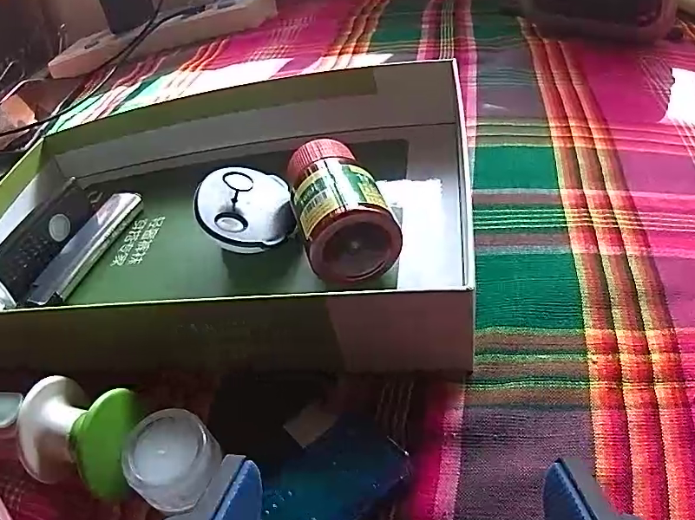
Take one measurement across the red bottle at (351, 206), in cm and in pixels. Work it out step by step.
Physical span ≈ 3.0 cm
Endpoints: (297, 229), (382, 193)
Apparent span = sqrt((382 - 297)^2 + (229 - 193)^2) = 92 px
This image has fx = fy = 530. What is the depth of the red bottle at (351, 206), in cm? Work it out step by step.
Distance from the camera = focal length * physical span / apparent span = 530 * 3.0 / 92 = 17.3 cm
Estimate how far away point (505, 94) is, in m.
0.273
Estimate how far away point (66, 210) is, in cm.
21.8
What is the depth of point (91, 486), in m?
0.123
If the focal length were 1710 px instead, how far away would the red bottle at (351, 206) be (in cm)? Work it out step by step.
Distance from the camera = focal length * physical span / apparent span = 1710 * 3.0 / 92 = 55.8 cm
